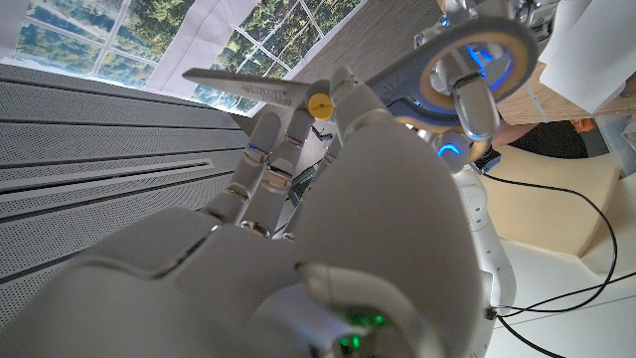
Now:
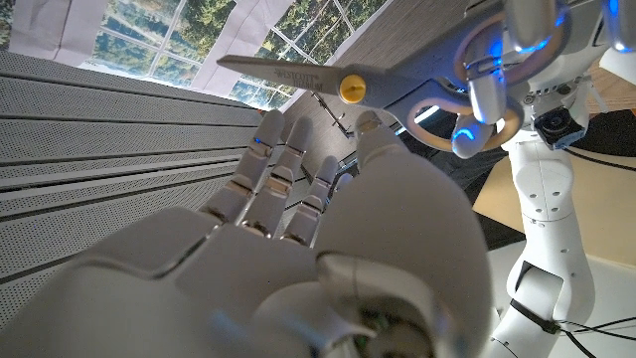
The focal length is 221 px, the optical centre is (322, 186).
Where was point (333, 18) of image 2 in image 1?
[301, 21]
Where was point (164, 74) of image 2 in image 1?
[112, 73]
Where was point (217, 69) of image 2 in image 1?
[175, 69]
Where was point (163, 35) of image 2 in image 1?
[108, 30]
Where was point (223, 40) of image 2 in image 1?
[181, 39]
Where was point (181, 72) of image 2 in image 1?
[133, 71]
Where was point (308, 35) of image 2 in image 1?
[276, 37]
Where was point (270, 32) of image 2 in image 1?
[235, 32]
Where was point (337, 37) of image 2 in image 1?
[306, 41]
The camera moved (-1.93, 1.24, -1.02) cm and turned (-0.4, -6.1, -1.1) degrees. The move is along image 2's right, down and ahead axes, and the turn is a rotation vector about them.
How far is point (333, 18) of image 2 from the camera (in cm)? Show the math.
Match in image 1: (301, 21)
Lens distortion: small, but non-square pixels can throw off triangulation
Depth by eye ≈ 84.1 cm
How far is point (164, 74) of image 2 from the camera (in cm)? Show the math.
Match in image 1: (112, 73)
Lens distortion: small, but non-square pixels can throw off triangulation
Depth by eye ≈ 60.2 cm
